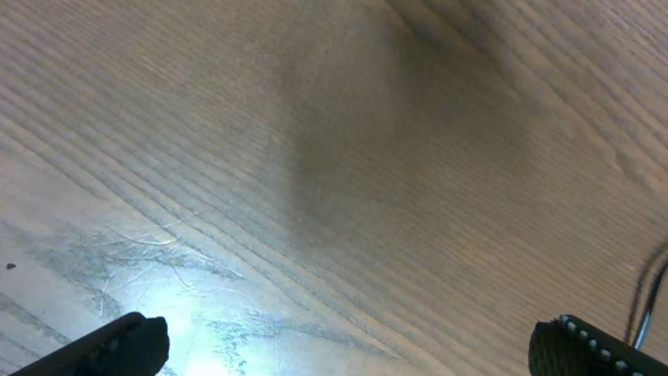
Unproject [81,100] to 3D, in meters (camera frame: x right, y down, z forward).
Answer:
(-0.139, -0.048, 0.230)

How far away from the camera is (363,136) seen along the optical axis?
24.9 cm

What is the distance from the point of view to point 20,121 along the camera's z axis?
226 mm

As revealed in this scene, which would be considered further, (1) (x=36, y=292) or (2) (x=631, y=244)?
(2) (x=631, y=244)

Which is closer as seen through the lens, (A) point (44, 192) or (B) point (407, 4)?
(A) point (44, 192)

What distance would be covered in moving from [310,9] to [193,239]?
0.153 meters

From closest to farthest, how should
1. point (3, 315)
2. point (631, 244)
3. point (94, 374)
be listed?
1. point (94, 374)
2. point (3, 315)
3. point (631, 244)

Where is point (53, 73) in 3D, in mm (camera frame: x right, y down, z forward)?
(-154, -63, 229)

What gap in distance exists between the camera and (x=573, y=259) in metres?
0.264

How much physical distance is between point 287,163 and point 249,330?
10.1cm

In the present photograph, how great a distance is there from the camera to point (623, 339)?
0.267m

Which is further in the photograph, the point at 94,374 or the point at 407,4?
the point at 407,4

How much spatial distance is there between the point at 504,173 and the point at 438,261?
0.238 ft

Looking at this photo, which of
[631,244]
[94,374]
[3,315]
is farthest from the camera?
[631,244]

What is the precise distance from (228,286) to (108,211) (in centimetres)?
7.9

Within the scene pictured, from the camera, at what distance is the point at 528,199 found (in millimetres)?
261

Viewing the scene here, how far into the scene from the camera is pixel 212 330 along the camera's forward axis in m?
0.236

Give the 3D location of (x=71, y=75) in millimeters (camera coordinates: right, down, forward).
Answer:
(-144, -62, 230)

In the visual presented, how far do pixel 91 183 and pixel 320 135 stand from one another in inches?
5.14

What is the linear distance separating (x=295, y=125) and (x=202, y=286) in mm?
108

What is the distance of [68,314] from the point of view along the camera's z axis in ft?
0.746

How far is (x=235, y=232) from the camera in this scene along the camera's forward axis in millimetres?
239

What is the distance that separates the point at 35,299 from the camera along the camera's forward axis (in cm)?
22.6
